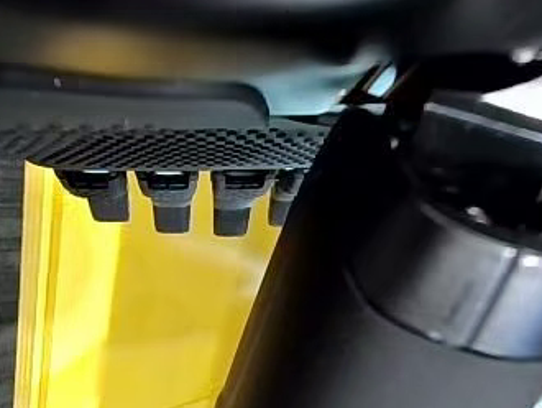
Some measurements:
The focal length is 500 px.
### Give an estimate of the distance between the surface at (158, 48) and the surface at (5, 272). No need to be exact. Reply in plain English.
distance from the surface at (158, 48) to the surface at (5, 272) is roughly 689 mm

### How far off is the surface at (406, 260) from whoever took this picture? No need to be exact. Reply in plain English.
The depth at the surface at (406, 260) is 66 mm.

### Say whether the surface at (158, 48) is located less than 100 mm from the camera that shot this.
yep

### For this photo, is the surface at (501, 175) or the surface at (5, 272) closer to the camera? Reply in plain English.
Between the surface at (501, 175) and the surface at (5, 272), the one closer to the camera is the surface at (501, 175).

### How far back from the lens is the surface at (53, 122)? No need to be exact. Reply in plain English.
The distance between the lens and the surface at (53, 122) is 77 mm.

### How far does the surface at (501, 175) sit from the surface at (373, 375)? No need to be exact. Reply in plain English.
A straight line from the surface at (373, 375) to the surface at (501, 175) would be 32 mm long.

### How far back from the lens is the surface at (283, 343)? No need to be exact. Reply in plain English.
Relative to the camera, the surface at (283, 343) sits at a depth of 76 mm.

